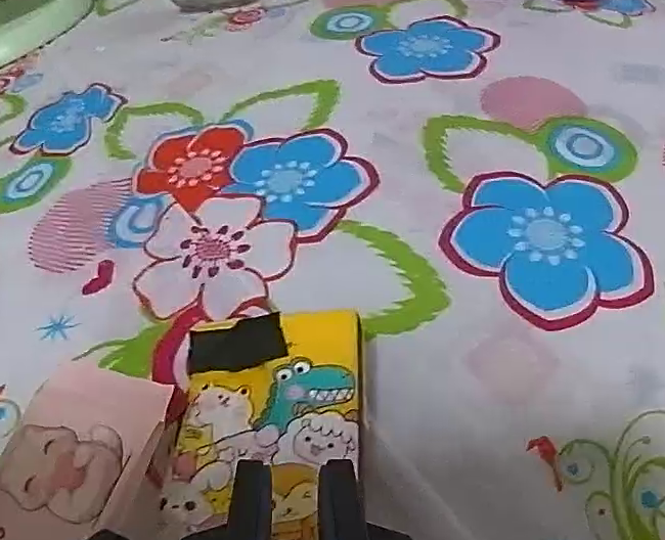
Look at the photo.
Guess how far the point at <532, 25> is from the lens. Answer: 36 cm.
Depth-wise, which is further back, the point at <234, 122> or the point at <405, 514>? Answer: The point at <234, 122>.
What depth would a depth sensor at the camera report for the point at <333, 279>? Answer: 23 cm.
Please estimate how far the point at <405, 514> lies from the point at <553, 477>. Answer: 4 cm.
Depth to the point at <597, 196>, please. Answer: 24 cm.
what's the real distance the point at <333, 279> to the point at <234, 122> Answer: 13 cm.
